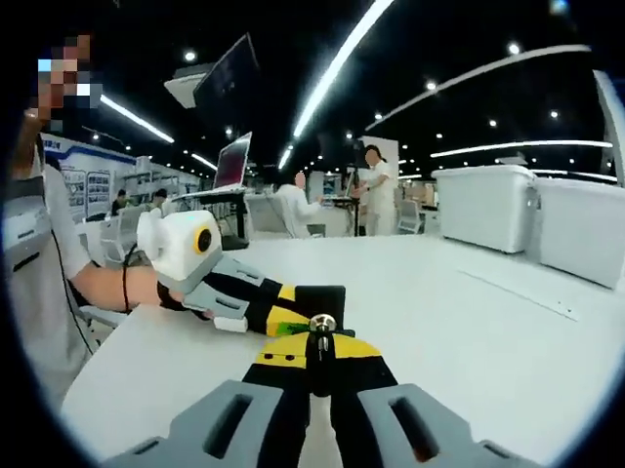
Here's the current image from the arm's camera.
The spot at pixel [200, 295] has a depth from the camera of 16.7 centimeters.
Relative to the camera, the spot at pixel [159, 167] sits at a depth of 411.5 centimeters.
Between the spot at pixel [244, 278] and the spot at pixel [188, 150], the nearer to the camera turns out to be the spot at pixel [244, 278].
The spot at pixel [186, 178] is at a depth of 510.5 centimeters.
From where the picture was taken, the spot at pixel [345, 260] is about 46.1 centimeters away.
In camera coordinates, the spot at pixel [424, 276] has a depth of 35.6 centimeters.
